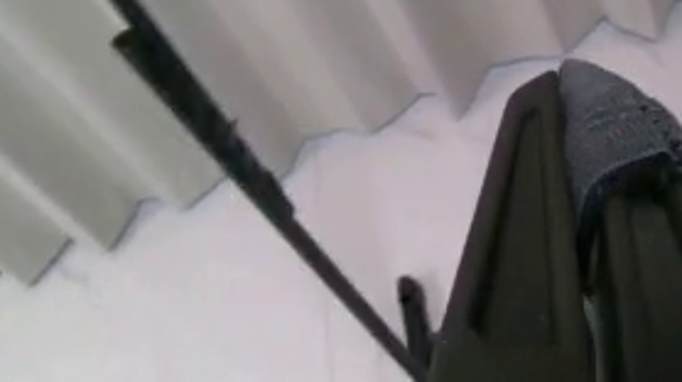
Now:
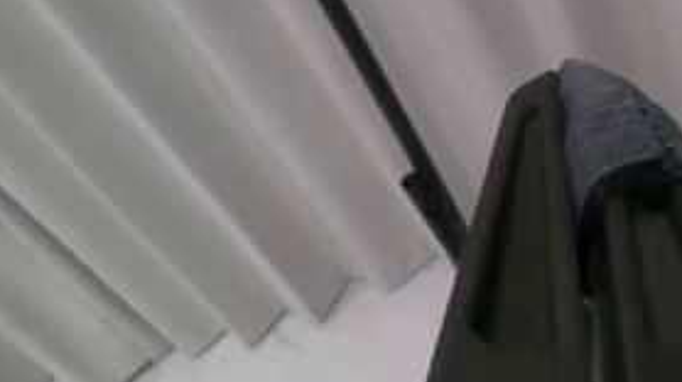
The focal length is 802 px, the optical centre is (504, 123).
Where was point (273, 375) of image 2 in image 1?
[58, 314]
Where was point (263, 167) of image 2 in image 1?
[18, 81]
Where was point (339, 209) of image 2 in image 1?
[117, 123]
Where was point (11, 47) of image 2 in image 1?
out of view
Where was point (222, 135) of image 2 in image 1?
out of view
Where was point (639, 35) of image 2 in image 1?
out of view
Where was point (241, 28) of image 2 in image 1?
out of view
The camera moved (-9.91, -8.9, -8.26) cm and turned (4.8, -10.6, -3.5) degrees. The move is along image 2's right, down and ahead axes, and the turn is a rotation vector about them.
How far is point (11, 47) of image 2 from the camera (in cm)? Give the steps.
Match in image 1: out of view, so can't triangulate
Estimated depth: about 140.0 cm
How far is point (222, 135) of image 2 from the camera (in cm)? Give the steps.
Match in image 1: out of view, so can't triangulate
Estimated depth: about 159.9 cm
